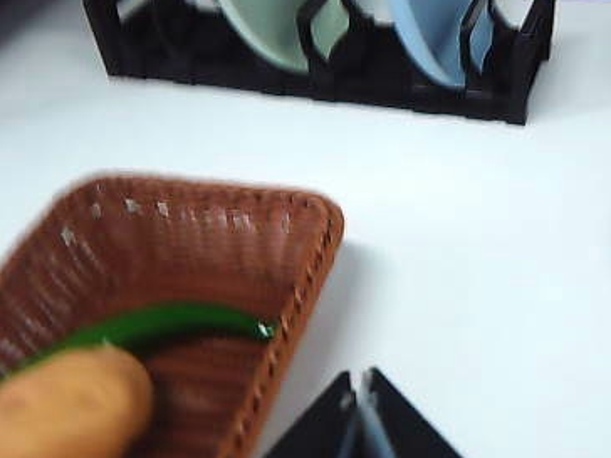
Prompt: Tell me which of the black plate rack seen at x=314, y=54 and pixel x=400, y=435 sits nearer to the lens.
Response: Pixel x=400, y=435.

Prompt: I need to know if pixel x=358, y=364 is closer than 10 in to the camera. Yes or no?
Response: No.

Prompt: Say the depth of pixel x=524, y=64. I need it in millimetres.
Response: Approx. 569 mm.

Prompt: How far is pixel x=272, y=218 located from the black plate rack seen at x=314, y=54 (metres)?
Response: Approx. 0.223 m.

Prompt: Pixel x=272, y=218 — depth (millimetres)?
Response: Approx. 470 mm.

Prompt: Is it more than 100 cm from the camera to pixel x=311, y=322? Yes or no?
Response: No.

